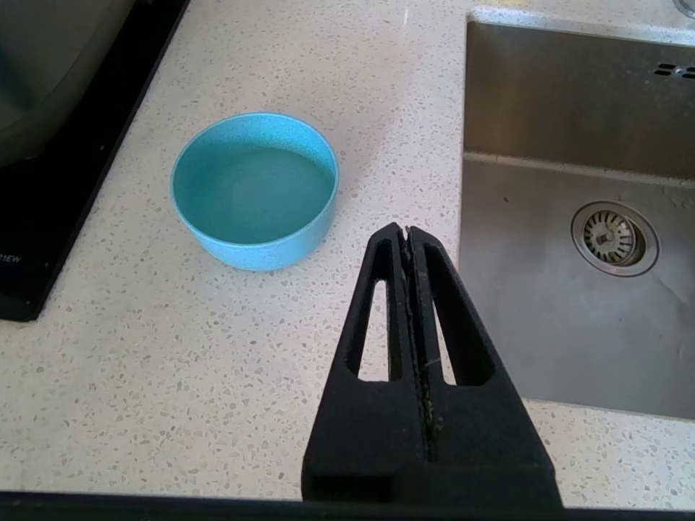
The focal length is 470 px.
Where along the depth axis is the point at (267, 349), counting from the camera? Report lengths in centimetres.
33.6 centimeters

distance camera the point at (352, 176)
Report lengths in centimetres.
40.0 centimeters

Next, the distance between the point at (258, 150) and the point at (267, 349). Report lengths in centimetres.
16.6 centimeters

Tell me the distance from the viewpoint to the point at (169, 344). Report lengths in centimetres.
33.8 centimeters

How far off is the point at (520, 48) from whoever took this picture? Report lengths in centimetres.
45.6 centimeters

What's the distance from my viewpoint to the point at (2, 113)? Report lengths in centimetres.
36.5 centimeters

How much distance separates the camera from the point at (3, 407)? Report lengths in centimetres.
32.0 centimeters

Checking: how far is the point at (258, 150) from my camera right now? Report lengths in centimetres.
39.0 centimeters

